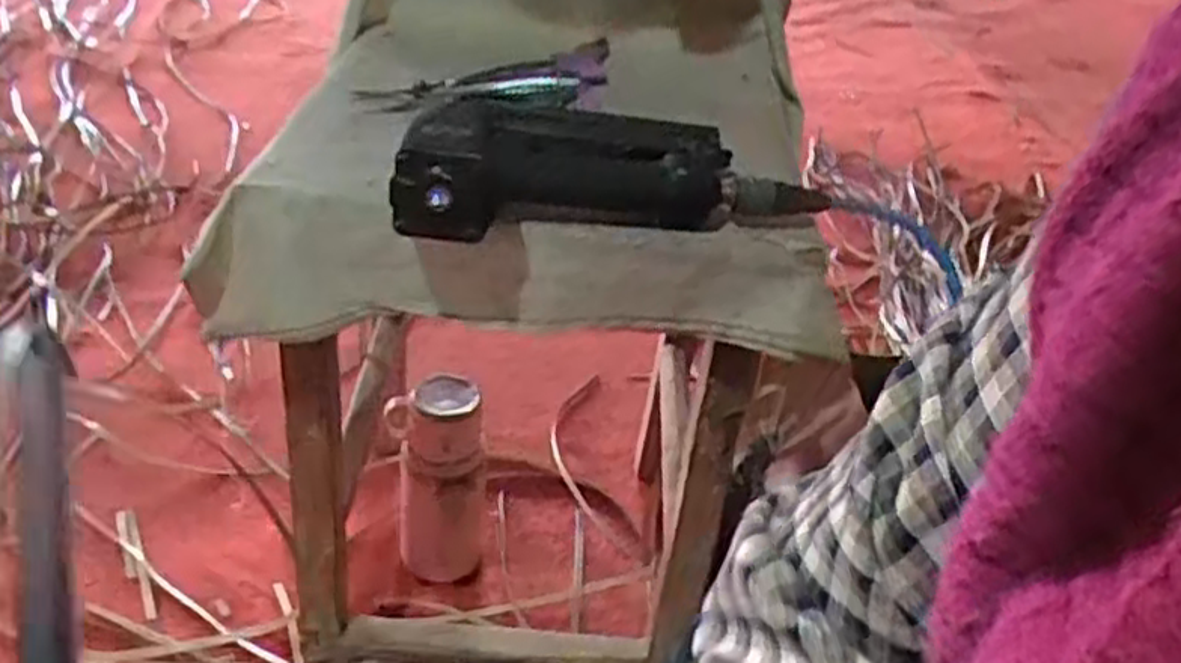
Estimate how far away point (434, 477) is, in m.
0.960
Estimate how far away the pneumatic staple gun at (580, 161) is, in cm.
66.9
